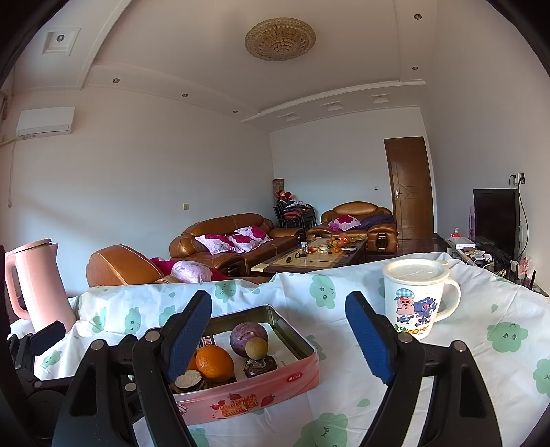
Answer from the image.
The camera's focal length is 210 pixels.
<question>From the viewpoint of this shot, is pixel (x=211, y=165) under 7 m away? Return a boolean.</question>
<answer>true</answer>
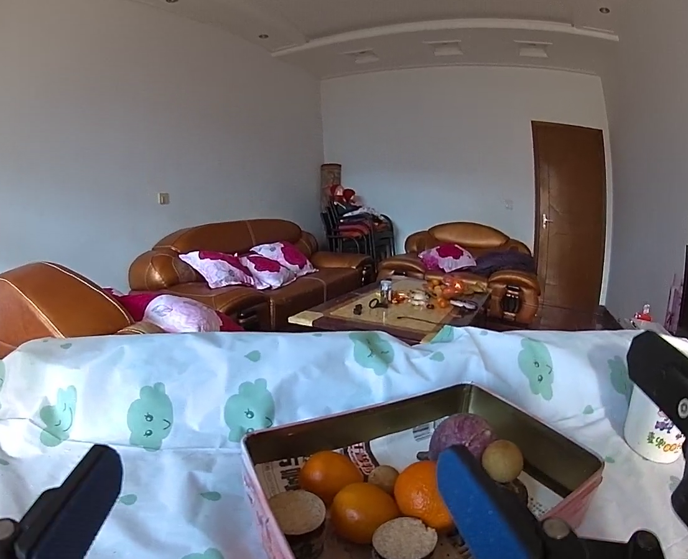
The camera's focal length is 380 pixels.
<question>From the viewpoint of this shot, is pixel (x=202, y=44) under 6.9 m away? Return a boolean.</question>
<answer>true</answer>
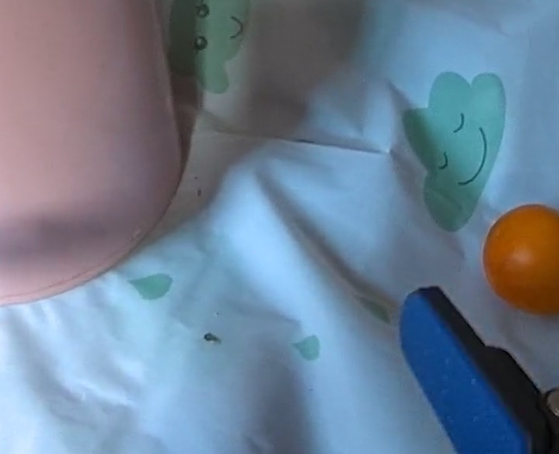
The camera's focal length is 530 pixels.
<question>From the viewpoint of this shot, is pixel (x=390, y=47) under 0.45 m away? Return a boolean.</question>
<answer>true</answer>
